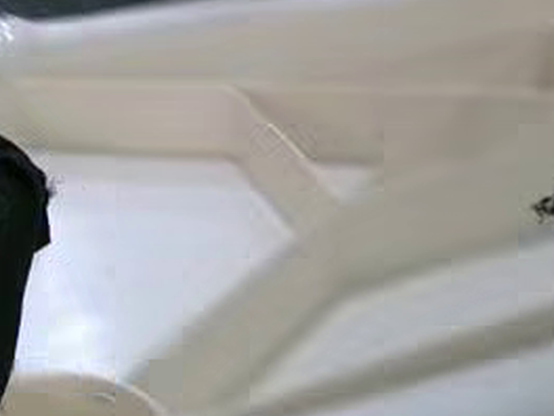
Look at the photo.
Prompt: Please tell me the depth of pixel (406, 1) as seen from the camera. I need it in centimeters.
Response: Approximately 37 centimeters.

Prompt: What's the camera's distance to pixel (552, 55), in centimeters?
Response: The depth is 39 centimeters.

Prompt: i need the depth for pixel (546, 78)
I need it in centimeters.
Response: Approximately 40 centimeters.

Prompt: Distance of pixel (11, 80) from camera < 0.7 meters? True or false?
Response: true

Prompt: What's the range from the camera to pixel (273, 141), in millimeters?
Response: About 294 millimeters from the camera.

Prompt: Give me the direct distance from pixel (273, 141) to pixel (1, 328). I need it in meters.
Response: Straight line: 0.21 meters.

